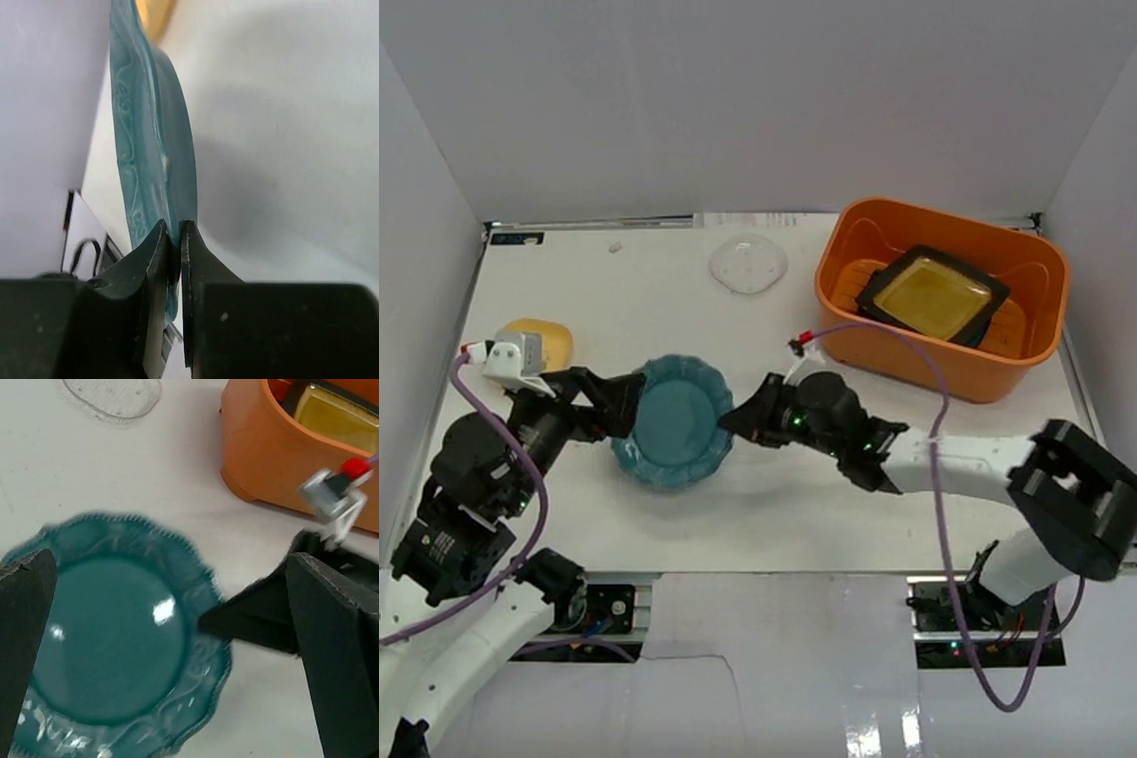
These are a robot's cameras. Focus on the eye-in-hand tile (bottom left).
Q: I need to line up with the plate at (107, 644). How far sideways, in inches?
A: 2.2 left
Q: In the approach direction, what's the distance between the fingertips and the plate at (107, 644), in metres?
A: 0.049
